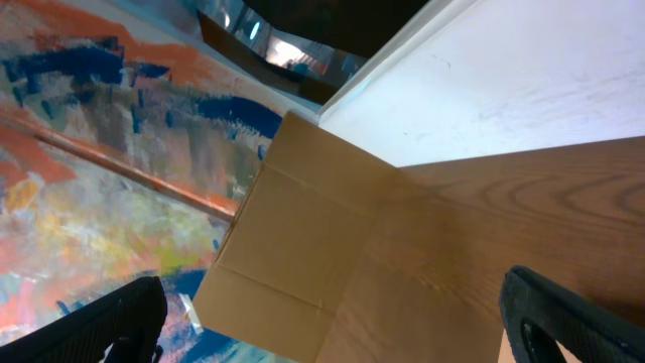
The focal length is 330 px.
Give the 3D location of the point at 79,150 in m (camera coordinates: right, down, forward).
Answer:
(-0.786, -0.095, 1.060)

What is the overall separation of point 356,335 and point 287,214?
0.463 m

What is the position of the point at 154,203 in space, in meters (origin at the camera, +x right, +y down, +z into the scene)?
(-0.562, 0.080, 1.110)

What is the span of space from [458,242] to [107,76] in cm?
118.6

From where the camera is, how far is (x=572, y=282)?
1.627 ft

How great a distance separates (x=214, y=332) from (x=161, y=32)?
1054 mm

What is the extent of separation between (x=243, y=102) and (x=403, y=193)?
0.656 meters

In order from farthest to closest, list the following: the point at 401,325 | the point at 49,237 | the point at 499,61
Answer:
the point at 49,237
the point at 401,325
the point at 499,61

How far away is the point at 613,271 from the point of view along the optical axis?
1.487 feet

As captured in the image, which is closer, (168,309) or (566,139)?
(566,139)

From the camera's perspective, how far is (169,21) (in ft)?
3.624

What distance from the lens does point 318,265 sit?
121.9 cm

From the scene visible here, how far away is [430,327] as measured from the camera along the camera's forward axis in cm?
73.2

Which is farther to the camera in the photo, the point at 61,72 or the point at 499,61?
the point at 61,72

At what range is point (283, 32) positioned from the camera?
2.583 feet

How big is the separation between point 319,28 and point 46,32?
94.1cm

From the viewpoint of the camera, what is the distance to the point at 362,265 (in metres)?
1.193

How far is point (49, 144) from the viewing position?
3.417 ft

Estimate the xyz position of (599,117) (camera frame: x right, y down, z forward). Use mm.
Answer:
(431, -96, 499)

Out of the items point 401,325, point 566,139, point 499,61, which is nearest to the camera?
point 499,61

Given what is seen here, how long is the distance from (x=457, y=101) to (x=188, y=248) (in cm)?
96.0

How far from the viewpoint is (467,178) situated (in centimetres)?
85.0
